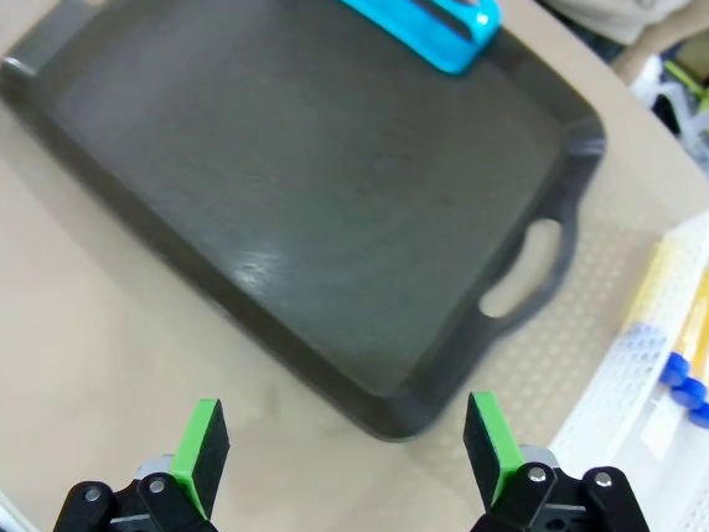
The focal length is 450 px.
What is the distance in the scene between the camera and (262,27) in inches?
11.51

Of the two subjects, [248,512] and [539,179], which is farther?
[539,179]

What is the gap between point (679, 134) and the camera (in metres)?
1.206

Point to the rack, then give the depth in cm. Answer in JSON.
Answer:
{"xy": [409, 13], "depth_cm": 27.8}

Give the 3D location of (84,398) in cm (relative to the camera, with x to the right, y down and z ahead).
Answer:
(-16.9, 8.3, 23.8)

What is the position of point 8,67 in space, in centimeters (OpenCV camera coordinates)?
(-25.5, -15.0, 23.9)

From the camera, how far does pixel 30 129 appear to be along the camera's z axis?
0.752 feet

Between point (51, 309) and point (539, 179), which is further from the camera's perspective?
point (539, 179)

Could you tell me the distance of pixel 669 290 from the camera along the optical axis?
262 millimetres

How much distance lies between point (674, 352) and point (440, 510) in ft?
0.681

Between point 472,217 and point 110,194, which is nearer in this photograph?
point 110,194

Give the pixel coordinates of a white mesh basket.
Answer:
[636, 406]

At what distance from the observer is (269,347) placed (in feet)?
0.766

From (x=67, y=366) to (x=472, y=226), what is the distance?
0.916 feet

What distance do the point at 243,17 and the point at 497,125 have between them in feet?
0.666

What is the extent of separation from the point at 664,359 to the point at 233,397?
263mm

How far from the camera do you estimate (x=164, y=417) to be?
0.804 ft

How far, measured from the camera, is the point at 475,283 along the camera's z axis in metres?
0.285

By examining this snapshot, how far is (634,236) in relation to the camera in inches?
12.47
